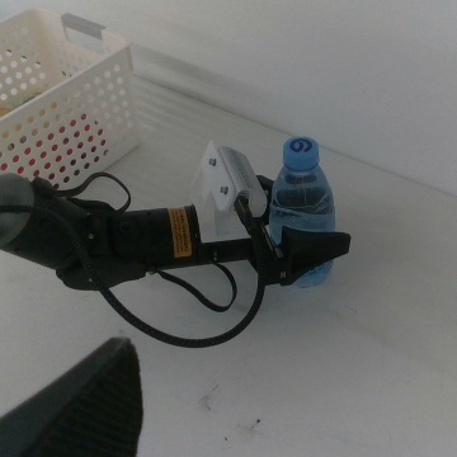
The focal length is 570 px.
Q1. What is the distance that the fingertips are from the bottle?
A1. 15 inches

